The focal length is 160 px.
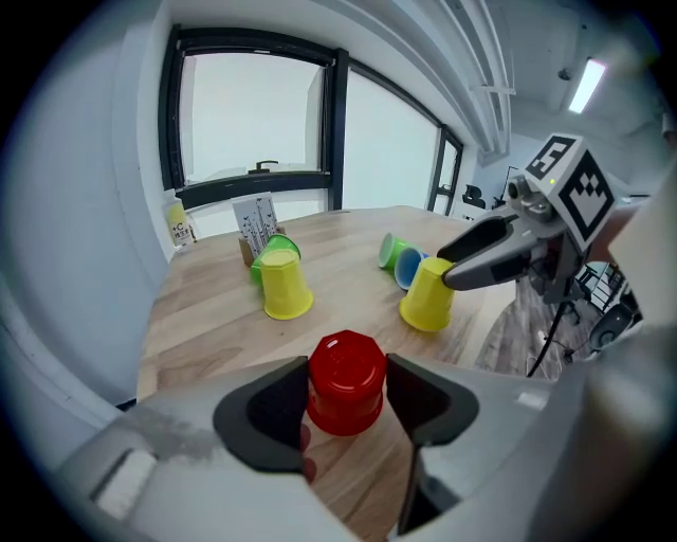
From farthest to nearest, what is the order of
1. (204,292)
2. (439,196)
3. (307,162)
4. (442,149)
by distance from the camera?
(439,196) → (442,149) → (307,162) → (204,292)

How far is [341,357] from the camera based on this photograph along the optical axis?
0.330 ft

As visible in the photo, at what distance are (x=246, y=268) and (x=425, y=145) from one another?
2.144 m

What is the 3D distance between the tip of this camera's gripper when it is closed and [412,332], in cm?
12.3

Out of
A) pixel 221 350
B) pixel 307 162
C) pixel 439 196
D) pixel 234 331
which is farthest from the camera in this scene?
pixel 439 196

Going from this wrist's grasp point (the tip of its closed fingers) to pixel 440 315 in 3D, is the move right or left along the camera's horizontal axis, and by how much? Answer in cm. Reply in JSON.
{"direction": "right", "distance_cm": 11.4}

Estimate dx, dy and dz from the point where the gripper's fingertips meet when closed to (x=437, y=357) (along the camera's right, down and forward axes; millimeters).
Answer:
(107, 46, 54)

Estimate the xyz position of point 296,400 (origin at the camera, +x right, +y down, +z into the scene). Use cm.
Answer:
(-2.8, 7.9, 8.3)

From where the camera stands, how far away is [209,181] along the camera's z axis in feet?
1.877

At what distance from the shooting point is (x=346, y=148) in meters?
0.909

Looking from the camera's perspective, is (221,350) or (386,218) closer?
(221,350)

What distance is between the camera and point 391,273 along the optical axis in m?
0.311

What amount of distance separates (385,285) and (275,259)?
188mm

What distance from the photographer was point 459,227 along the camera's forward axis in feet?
2.323

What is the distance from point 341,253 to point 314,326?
214 millimetres

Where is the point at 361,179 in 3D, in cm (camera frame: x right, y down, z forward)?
(14.7, -72.6, 110.5)

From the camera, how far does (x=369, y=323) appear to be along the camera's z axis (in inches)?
8.22

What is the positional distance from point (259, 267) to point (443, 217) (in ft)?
3.389

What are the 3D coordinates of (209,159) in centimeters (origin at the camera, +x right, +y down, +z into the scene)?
(-64.9, -57.0, 54.9)

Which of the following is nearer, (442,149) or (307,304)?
(307,304)

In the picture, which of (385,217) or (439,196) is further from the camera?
(439,196)

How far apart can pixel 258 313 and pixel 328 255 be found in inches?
8.03

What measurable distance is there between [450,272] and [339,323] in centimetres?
14.6

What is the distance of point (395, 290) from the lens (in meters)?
0.269

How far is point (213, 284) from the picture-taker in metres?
0.262

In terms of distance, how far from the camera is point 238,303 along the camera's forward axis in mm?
227

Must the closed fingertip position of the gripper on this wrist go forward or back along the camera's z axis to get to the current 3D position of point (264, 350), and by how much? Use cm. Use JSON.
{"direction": "forward", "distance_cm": 5.6}
